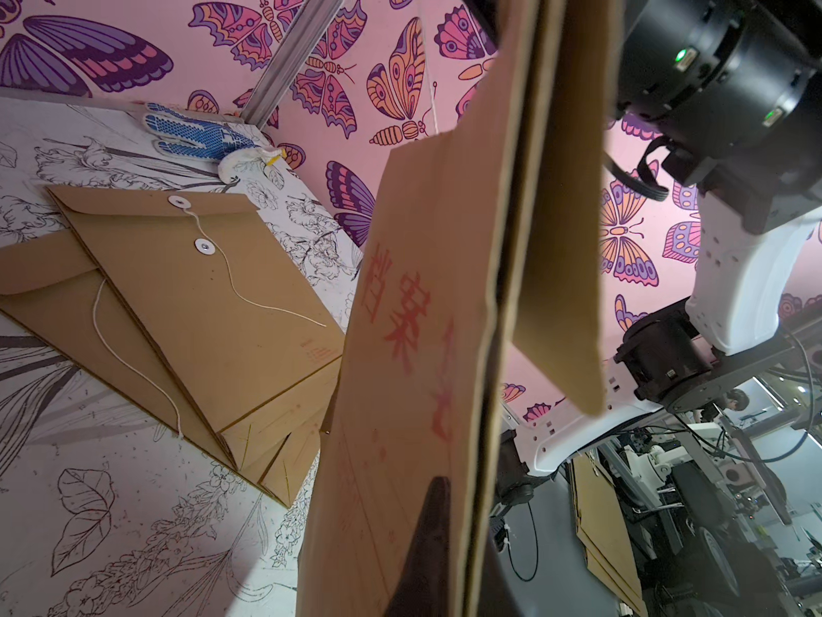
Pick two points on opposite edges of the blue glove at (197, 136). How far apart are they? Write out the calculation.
Actual span: about 6.3 cm
Opposite edges: (191, 157), (202, 120)
Apparent span = sqrt((202 - 191)^2 + (157 - 120)^2) = 39 px
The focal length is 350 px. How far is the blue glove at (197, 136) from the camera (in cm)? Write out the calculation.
Depth = focal length * actual span / apparent span = 350 * 6.3 / 39 = 56.5 cm
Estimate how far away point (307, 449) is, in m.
0.416
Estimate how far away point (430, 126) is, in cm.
68.2
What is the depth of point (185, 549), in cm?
29.0
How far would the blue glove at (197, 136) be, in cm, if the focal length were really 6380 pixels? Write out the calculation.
Depth = focal length * actual span / apparent span = 6380 * 6.3 / 39 = 1030.6 cm
